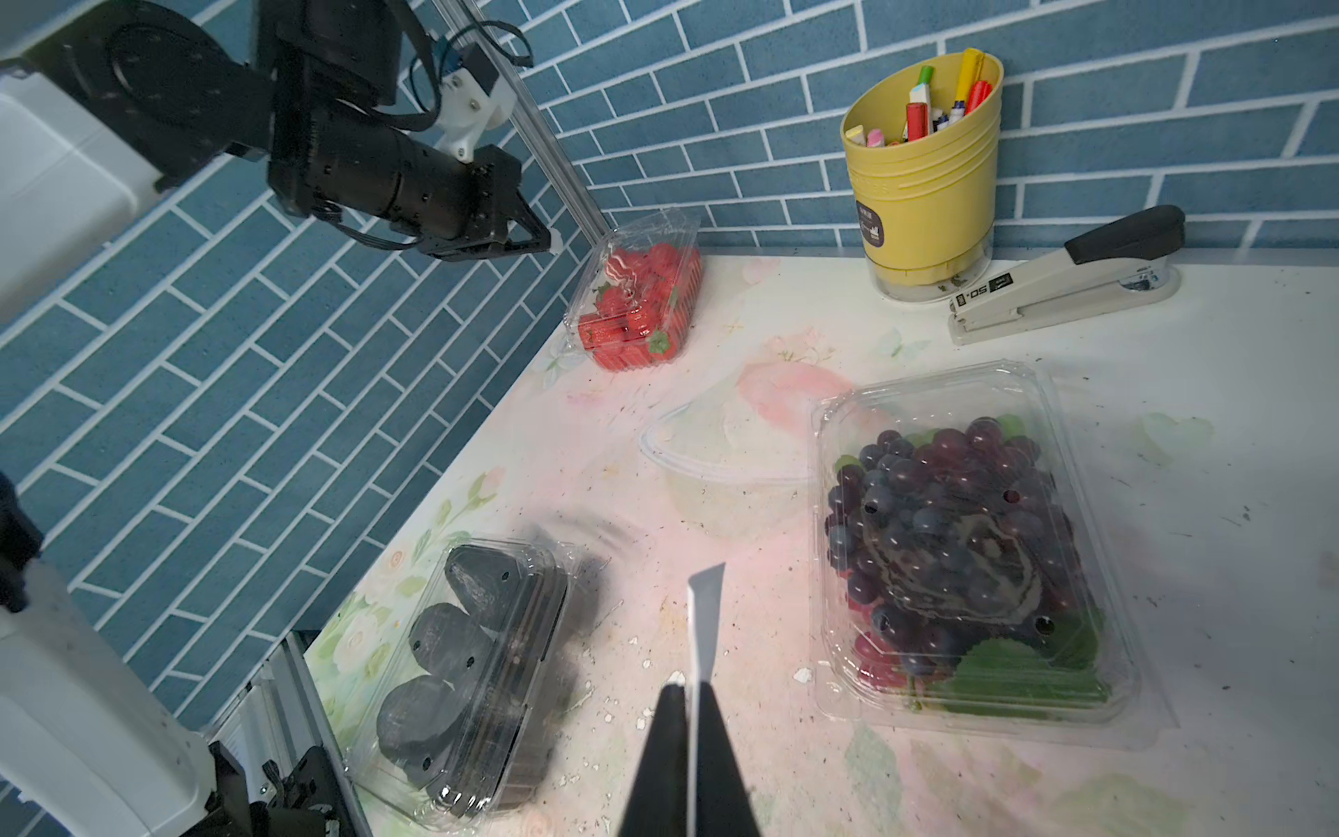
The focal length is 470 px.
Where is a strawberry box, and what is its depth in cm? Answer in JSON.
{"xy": [630, 315], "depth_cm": 54.3}
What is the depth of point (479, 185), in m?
0.354
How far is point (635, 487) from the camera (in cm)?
50.3
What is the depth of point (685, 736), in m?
0.078
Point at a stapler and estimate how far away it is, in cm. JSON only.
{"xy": [1109, 271], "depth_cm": 35.5}
